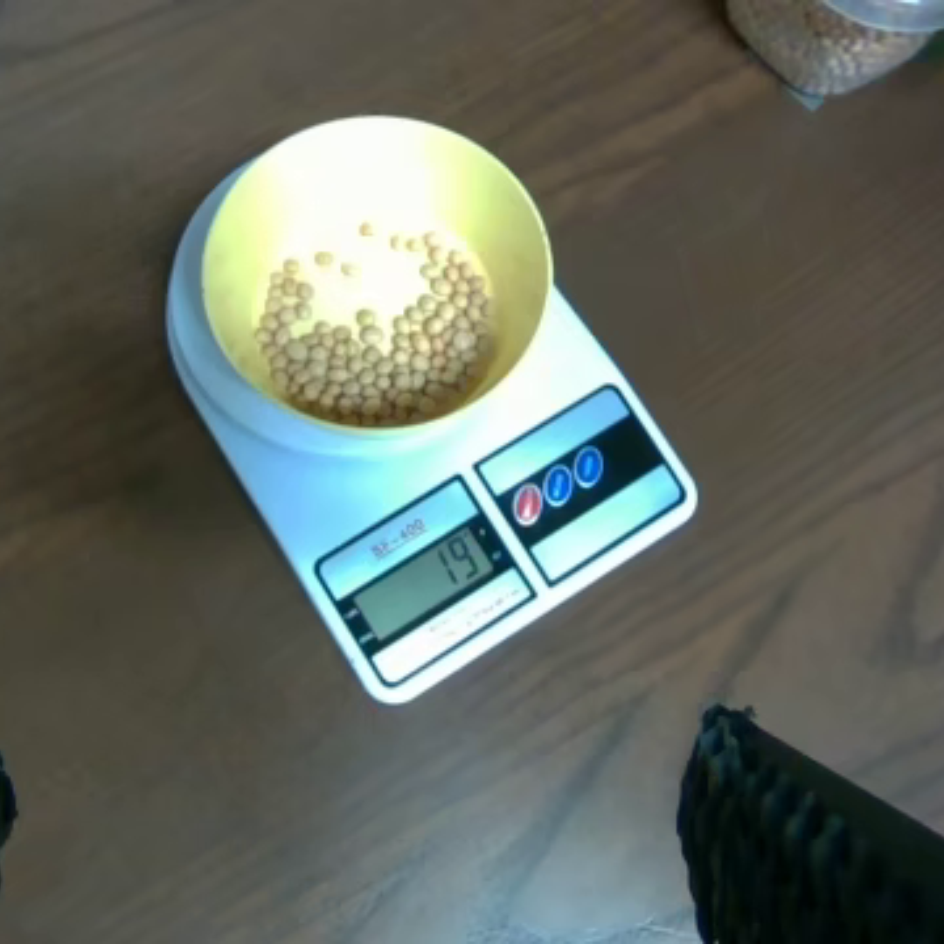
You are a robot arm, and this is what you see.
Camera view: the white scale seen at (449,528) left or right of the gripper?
right

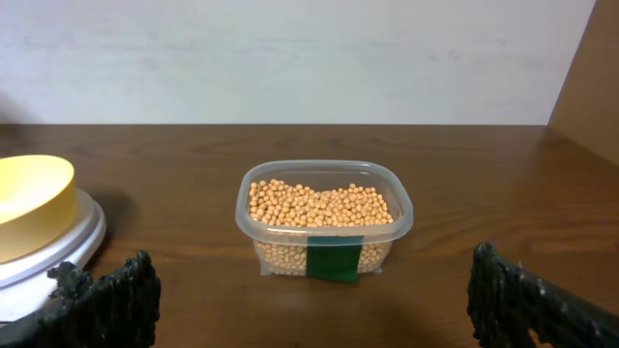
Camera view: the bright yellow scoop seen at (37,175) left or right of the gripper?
left

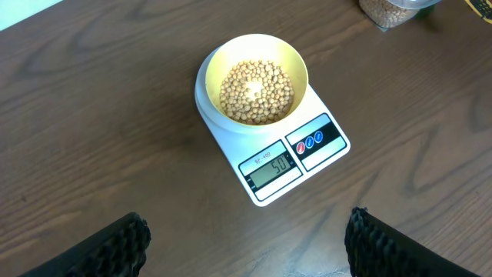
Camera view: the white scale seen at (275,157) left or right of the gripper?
right

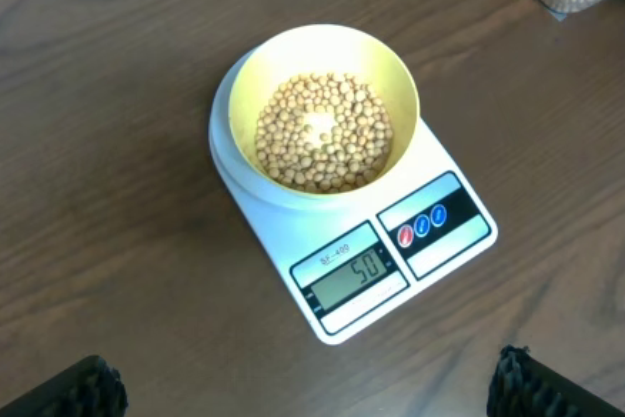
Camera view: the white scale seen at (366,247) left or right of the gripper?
right

